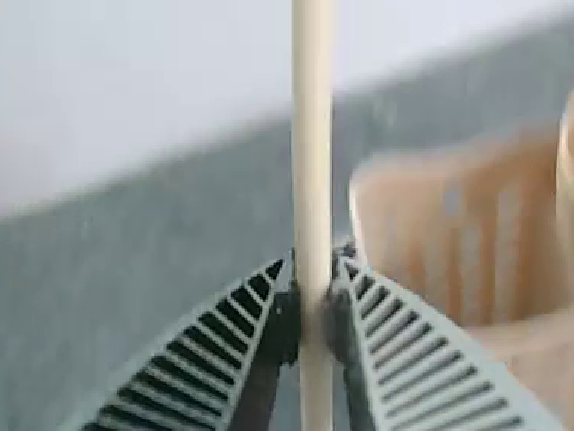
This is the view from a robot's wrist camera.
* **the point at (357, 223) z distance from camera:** 9.5 inches.
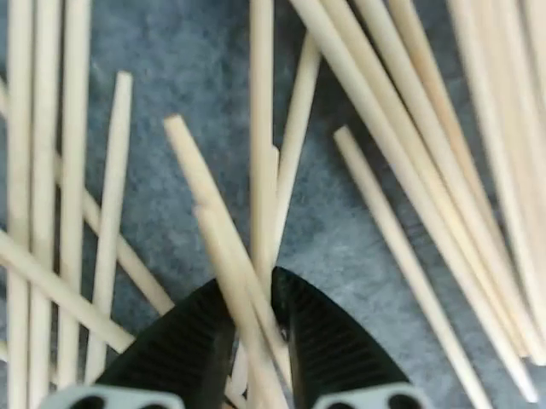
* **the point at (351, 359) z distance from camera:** 3.4 inches.
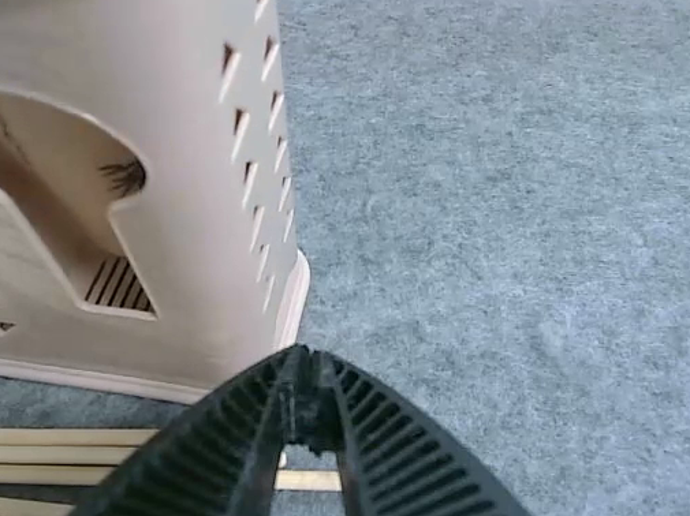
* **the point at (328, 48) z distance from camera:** 14.1 inches.
